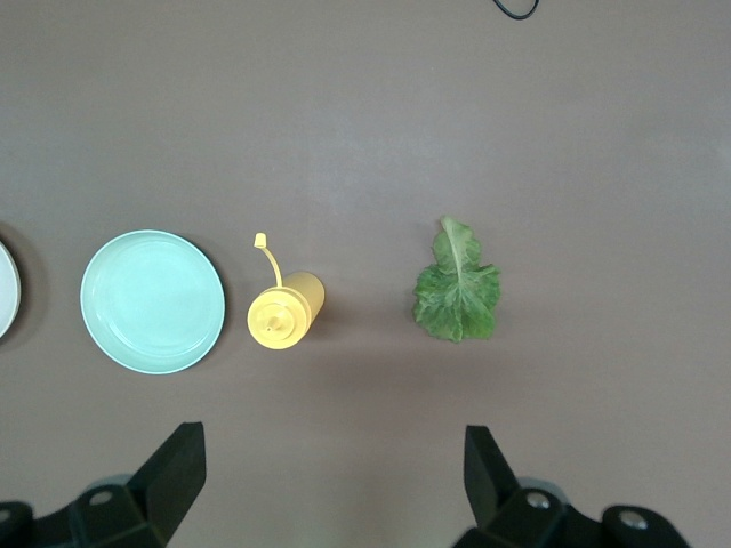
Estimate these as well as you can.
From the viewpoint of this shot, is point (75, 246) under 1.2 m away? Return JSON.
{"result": true}
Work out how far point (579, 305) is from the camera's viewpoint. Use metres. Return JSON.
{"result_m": 0.603}
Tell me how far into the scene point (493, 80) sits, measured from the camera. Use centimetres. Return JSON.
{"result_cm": 57.1}
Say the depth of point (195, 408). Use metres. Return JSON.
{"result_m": 0.638}
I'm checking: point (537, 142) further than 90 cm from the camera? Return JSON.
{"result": false}
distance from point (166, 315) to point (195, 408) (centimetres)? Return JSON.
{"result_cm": 14.2}
